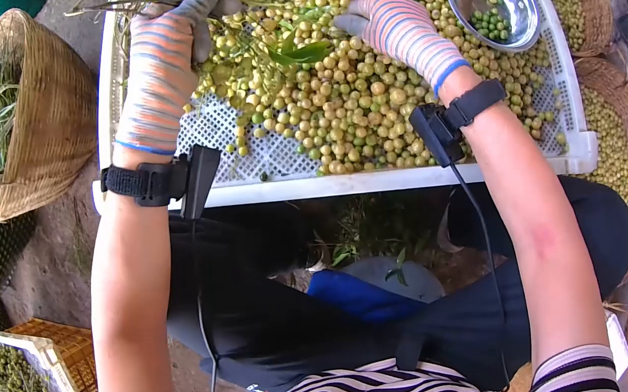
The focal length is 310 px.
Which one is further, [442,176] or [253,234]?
[253,234]

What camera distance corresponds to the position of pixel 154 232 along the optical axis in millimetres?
239

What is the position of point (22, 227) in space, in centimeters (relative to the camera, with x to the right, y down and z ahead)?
(-107.4, 11.4, 77.1)

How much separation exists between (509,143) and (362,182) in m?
0.196

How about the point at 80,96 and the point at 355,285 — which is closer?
the point at 355,285

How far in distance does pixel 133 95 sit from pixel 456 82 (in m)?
0.278

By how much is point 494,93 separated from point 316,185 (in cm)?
24.4

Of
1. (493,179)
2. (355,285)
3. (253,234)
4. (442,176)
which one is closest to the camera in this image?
(493,179)

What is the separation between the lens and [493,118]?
24.6 cm

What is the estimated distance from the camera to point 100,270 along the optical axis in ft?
0.689

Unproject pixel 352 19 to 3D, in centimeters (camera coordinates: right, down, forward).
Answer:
(4.8, -20.6, 32.0)

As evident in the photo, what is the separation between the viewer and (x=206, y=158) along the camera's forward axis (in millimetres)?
272

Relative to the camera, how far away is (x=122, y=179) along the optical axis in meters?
0.209

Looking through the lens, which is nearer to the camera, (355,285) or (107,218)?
(107,218)

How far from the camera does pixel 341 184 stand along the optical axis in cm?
39.7

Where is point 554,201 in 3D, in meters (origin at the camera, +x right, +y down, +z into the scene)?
(0.214, 0.004, 0.216)

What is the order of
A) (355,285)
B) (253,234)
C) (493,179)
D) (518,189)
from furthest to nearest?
1. (253,234)
2. (355,285)
3. (493,179)
4. (518,189)

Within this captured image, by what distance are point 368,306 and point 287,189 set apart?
0.916 feet

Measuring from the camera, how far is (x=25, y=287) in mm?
889

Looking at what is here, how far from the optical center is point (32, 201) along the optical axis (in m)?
0.560

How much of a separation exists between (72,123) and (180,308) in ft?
2.004

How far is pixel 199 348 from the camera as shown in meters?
0.323

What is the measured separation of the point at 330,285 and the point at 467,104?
0.393m
